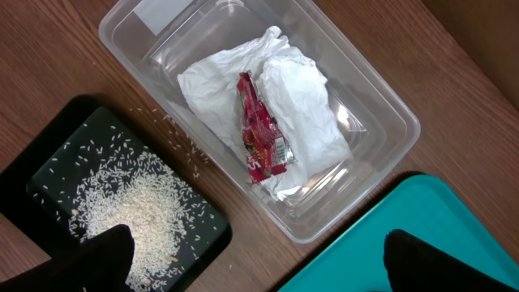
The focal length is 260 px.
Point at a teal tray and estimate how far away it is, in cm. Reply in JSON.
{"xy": [422, 209], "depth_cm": 38.2}
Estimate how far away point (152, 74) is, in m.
0.362
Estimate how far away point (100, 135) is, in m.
0.361
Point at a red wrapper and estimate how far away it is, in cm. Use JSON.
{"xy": [269, 153], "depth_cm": 32.7}
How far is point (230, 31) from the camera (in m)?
0.366
